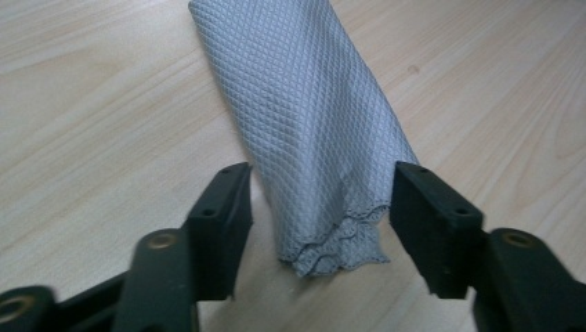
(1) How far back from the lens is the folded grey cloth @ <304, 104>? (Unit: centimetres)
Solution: 10.2 cm.
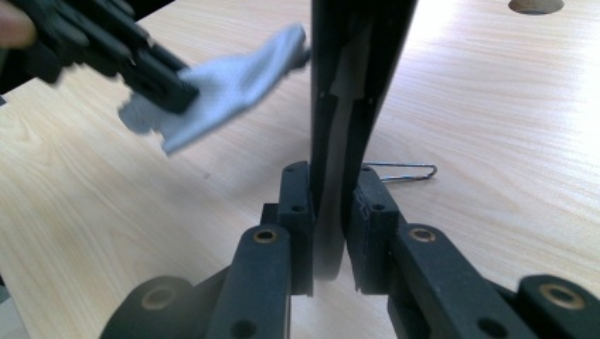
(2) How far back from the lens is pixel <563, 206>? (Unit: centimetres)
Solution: 18.3 cm.
